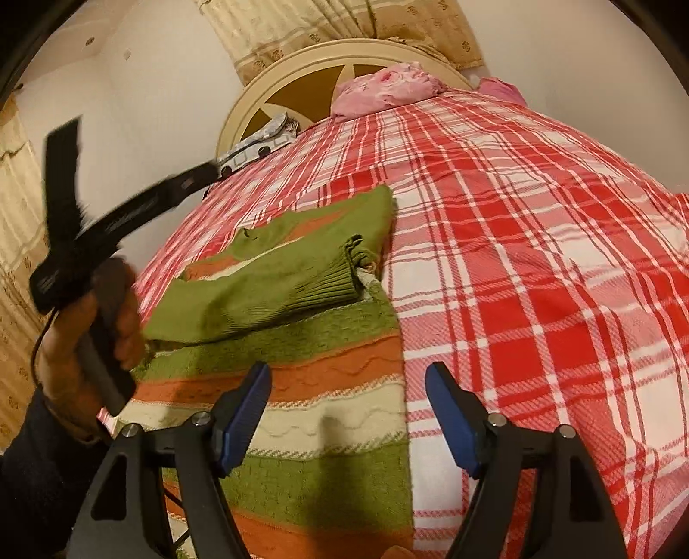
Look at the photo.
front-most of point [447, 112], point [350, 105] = point [447, 112]
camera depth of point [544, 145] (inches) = 11.9
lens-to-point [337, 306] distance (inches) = 8.7
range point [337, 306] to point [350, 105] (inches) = 48.5
